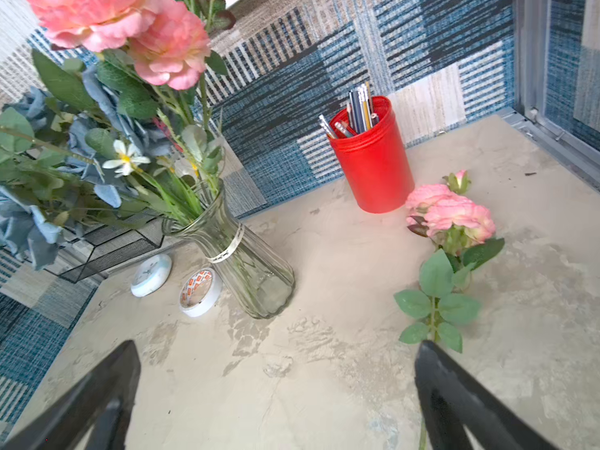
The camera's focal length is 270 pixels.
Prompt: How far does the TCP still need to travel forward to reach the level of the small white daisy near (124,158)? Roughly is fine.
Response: 19 centimeters.

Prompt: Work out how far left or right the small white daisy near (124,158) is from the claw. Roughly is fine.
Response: 16 centimeters left.

